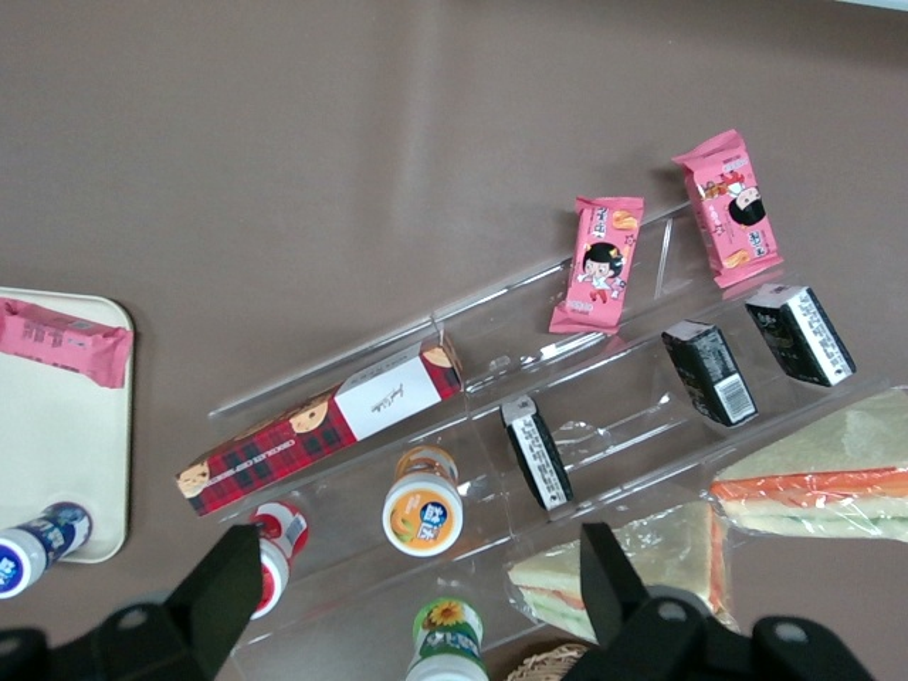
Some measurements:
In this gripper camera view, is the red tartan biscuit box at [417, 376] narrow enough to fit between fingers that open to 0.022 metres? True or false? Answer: False
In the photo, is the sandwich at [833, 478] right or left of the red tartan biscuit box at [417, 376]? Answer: Right
